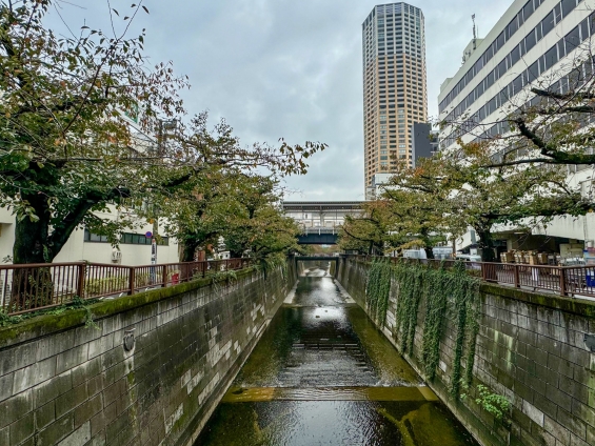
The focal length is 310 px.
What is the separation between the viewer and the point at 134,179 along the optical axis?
21.5 feet

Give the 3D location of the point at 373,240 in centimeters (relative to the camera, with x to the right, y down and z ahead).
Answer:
(769, 172, 3111)

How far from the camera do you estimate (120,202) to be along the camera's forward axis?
7434mm

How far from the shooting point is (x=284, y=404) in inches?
467

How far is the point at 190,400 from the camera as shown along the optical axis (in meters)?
10.0

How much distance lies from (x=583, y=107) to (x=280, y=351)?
17314mm

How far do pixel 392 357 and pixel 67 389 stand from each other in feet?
51.5

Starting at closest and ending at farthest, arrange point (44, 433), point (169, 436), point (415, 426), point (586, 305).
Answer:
point (44, 433) < point (586, 305) < point (169, 436) < point (415, 426)

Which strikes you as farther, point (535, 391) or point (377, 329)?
point (377, 329)

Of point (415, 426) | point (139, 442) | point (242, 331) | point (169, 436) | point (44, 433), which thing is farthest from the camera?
point (242, 331)

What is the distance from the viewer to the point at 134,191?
20.5ft

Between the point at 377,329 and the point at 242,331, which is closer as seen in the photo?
the point at 242,331

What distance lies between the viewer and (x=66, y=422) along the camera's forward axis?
5.28m

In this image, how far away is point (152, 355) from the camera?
8.28m

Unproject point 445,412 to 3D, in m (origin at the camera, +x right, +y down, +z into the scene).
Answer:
(5.32, 6.79, 11.09)

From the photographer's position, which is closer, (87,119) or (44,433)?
(44,433)

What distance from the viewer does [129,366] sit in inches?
284

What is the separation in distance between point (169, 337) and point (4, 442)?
5.05 m

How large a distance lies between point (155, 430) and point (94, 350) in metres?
3.24

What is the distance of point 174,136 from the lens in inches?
276

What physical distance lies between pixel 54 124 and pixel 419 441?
41.0 feet

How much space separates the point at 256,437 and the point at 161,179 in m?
8.36

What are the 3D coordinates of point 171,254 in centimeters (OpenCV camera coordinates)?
(-1203, 293, 2990)
